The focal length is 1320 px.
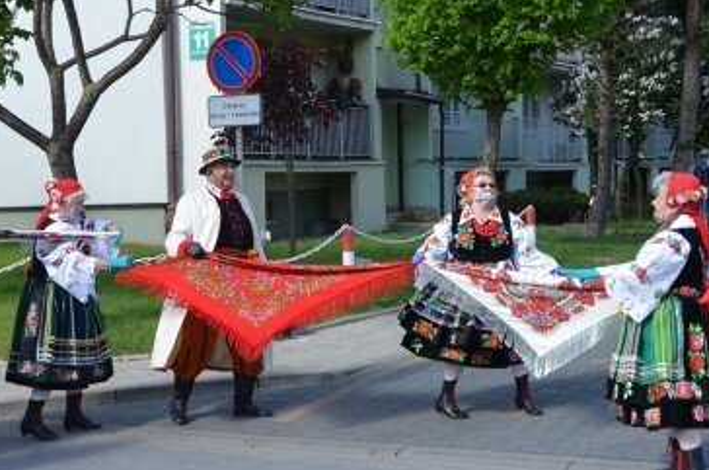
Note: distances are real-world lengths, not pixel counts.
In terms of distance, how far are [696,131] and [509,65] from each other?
12538 mm

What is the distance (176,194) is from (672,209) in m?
17.9

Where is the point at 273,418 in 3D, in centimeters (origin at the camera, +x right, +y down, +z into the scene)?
(-59, 134, 964)

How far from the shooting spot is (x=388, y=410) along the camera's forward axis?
9.78 meters

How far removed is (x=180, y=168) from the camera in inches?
966

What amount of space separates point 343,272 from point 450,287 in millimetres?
790

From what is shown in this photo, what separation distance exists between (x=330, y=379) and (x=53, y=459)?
345 cm

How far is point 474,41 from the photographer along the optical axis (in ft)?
69.4

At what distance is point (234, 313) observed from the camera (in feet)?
29.0

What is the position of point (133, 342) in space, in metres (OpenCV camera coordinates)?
(-2.15, 1.04, 12.81)

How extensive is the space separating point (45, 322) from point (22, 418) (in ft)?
4.25

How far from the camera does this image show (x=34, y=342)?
889 centimetres

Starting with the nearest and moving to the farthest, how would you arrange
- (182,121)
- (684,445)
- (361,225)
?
(684,445)
(182,121)
(361,225)

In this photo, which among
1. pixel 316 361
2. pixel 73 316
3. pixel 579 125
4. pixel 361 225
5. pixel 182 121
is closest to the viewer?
pixel 73 316

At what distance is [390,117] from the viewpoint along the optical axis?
104ft

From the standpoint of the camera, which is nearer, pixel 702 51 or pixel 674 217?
pixel 674 217

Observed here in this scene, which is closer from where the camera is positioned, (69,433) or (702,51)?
(69,433)

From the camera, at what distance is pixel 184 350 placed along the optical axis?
31.0 feet

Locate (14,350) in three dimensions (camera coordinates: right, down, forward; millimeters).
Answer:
(-2308, 781, 8955)

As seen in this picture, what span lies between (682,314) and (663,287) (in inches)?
7.4

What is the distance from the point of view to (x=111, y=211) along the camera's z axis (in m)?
25.2

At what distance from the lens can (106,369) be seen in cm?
904
